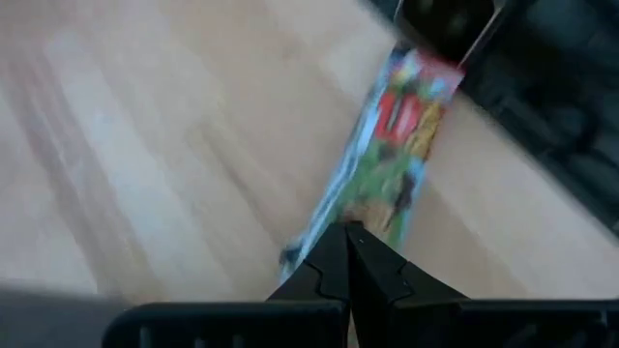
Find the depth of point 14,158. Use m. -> 0.154
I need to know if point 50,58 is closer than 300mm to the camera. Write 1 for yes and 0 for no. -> 1
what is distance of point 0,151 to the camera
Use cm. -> 15.5
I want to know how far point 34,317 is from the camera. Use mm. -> 129
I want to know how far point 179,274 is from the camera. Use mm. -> 132
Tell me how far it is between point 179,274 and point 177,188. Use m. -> 0.039
